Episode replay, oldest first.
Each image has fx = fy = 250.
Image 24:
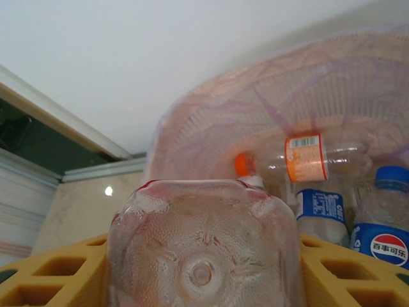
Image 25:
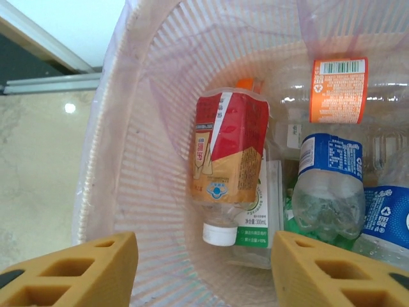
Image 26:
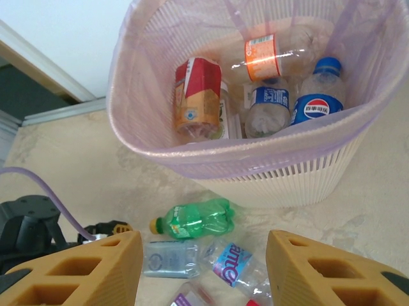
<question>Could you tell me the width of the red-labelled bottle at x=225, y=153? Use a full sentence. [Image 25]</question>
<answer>The red-labelled bottle at x=225, y=153 has a width of 2.3 in.</answer>
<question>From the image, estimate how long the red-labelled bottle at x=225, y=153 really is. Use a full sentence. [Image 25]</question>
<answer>The span of the red-labelled bottle at x=225, y=153 along its longest direction is 5.3 in.</answer>
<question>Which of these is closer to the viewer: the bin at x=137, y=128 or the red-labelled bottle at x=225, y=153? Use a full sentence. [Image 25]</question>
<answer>Of the bin at x=137, y=128 and the red-labelled bottle at x=225, y=153, the shallower in depth is the bin.</answer>
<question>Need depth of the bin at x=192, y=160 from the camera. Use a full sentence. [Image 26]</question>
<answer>In camera coordinates, the bin at x=192, y=160 has a depth of 7.6 in.</answer>
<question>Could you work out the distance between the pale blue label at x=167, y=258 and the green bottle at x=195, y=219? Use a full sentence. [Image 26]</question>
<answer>The pale blue label at x=167, y=258 and the green bottle at x=195, y=219 sit about 3.1 in from each other.</answer>
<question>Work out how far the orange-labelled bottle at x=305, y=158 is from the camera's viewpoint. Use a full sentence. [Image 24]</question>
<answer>The estimated depth of the orange-labelled bottle at x=305, y=158 from the camera is 11.5 in.</answer>
